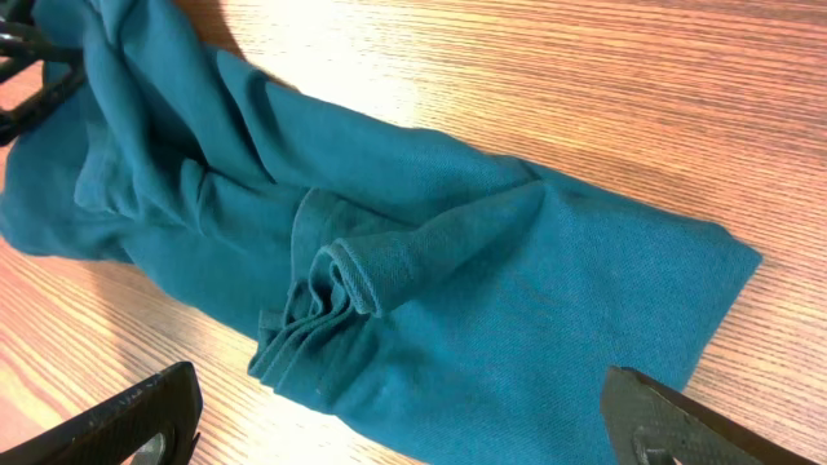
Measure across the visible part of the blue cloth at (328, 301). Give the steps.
True size: about 16.3 cm
Edge pixels: (290, 396), (400, 127)
Size in the image = sqrt((400 - 290)^2 + (396 - 127)^2) = 291 px
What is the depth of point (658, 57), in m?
0.194
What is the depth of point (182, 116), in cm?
28.0
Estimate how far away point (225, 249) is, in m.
0.278
